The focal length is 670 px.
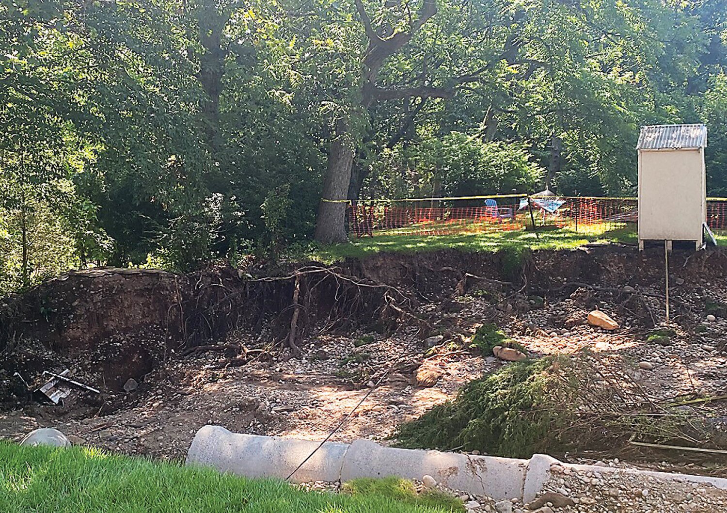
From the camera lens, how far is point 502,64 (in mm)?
17000

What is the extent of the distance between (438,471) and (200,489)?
1.77m

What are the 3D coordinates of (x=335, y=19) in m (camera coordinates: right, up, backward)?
(-0.66, 5.64, -15.81)

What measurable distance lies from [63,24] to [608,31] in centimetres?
1360

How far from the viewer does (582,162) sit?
2394 cm

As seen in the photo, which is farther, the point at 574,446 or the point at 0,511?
the point at 574,446

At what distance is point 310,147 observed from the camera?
1546 cm

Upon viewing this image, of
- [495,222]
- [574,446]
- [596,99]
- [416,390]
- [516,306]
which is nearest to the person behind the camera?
[574,446]

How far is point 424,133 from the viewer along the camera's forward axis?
70.8 ft

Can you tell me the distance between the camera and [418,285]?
14445 mm

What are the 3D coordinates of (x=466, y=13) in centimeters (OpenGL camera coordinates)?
(262, 617, -1691)

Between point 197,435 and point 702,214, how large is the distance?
436 inches

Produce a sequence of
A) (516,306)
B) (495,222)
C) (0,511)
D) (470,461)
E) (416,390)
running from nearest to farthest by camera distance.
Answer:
1. (0,511)
2. (470,461)
3. (416,390)
4. (516,306)
5. (495,222)

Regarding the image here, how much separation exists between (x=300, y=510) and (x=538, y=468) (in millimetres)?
1859

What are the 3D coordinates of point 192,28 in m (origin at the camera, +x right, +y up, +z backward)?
(-3.39, 4.52, -13.18)

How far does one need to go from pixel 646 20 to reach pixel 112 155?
48.5 ft

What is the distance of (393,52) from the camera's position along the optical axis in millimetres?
15766

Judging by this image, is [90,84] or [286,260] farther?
[286,260]

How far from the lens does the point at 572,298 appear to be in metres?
13.5

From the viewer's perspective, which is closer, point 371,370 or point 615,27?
point 371,370

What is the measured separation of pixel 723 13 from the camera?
106 ft

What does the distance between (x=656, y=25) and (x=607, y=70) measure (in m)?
6.31

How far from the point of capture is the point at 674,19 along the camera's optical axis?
23.0 m
